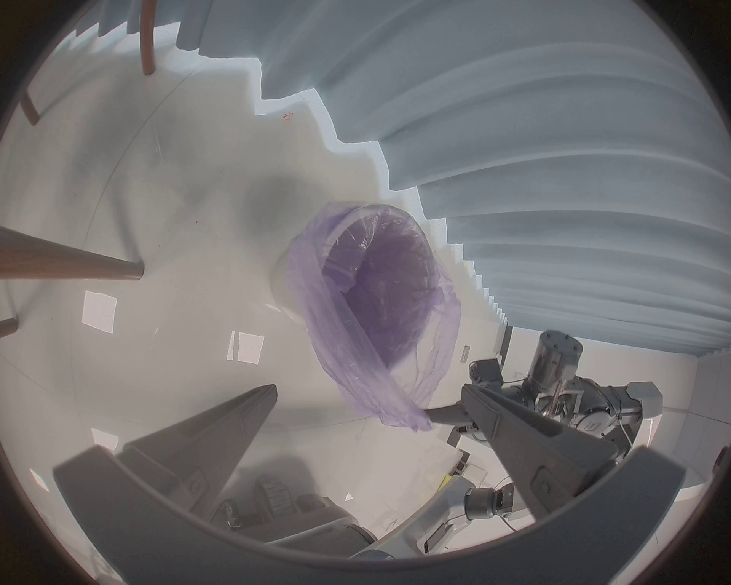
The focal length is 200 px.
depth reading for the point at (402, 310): 34.8 cm
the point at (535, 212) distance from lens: 48.6 cm
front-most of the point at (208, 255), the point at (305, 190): The point at (208, 255)
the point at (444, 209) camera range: 58.0 cm
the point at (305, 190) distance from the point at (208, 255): 24.4 cm
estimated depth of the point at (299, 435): 44.8 cm
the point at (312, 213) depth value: 41.8 cm
